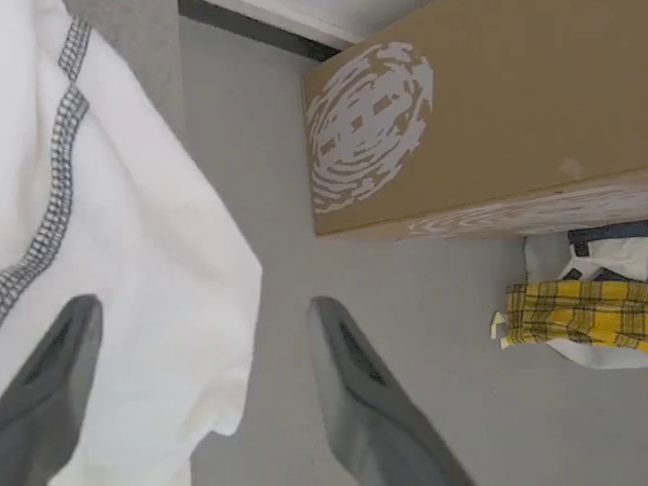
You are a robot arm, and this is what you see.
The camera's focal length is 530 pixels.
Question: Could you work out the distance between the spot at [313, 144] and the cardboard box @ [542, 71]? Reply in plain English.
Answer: About 32.2 centimetres.

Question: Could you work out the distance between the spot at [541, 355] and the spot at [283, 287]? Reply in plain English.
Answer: About 73.1 centimetres.

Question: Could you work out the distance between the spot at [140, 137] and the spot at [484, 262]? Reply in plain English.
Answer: About 99.4 centimetres.

